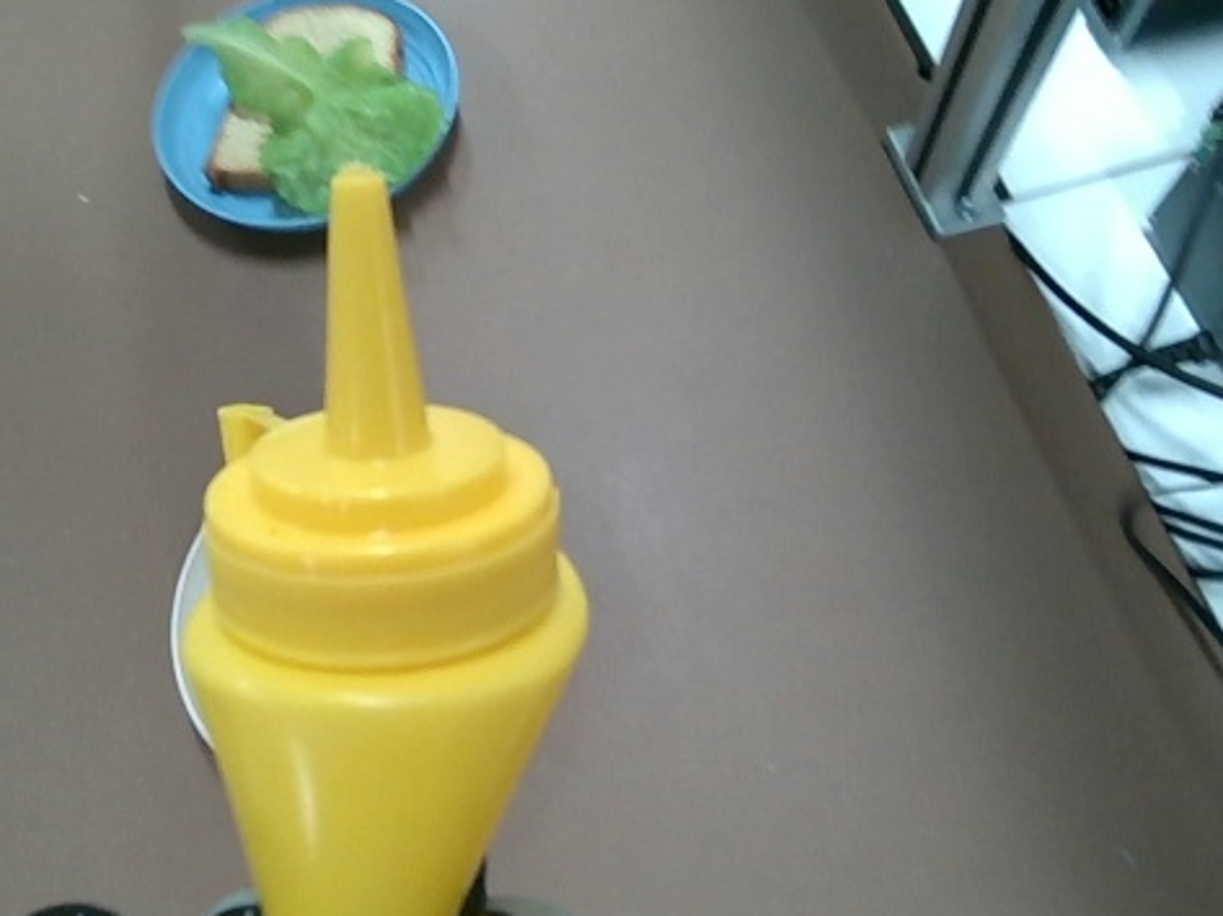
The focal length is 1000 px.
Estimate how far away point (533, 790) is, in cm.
48.0
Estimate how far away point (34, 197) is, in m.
0.665
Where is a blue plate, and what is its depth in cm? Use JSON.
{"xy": [190, 104], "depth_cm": 65.1}
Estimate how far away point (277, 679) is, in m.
0.102
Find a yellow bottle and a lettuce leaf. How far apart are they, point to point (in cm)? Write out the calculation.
Yellow bottle: pixel (386, 635), depth ≈ 10.0 cm
Lettuce leaf: pixel (340, 109), depth ≈ 60.0 cm
Offset in the image plane ≈ 25.9 cm
Depth offset = 60.0 − 10.0 = 50.0 cm
Total distance = √(offset in the image plane² + depth offset²) = √(25.9² + 50.0²) = 56.3 cm
